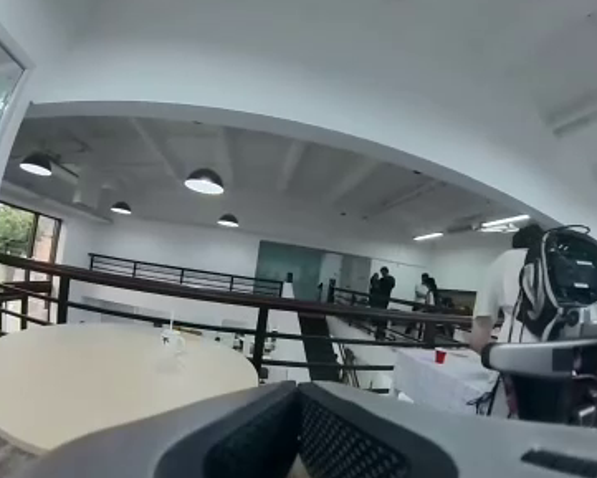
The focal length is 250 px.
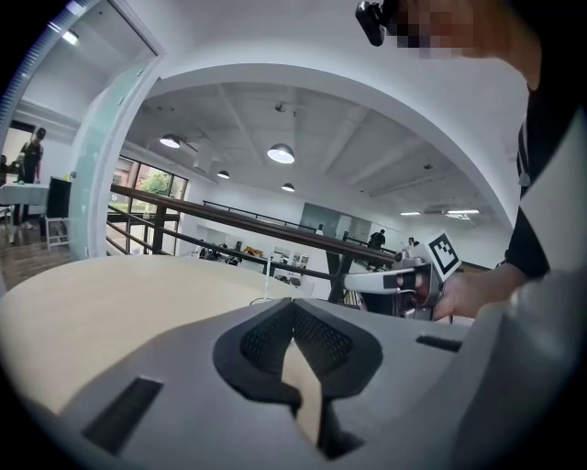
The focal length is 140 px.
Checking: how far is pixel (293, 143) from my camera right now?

Pixel (293, 143) lies at roughly 4.04 m from the camera.

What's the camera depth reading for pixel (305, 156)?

Pixel (305, 156) has a depth from the camera of 4.81 m.

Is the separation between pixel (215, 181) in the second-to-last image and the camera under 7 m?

yes

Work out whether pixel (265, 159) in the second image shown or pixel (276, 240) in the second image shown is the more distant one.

Between pixel (276, 240) in the second image shown and pixel (265, 159) in the second image shown, the one that lies farther from the camera is pixel (276, 240) in the second image shown.

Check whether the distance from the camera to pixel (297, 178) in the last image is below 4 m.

no

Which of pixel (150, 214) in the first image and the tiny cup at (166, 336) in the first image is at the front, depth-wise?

Comparing pixel (150, 214) in the first image and the tiny cup at (166, 336) in the first image, the smaller distance from the camera belongs to the tiny cup at (166, 336) in the first image.

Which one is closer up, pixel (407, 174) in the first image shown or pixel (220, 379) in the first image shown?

Looking at pixel (407, 174) in the first image shown and pixel (220, 379) in the first image shown, the camera sits closer to pixel (220, 379) in the first image shown.

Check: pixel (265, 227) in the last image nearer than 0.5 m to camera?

no

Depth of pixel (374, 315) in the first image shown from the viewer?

Pixel (374, 315) in the first image shown is at a depth of 1.52 m.

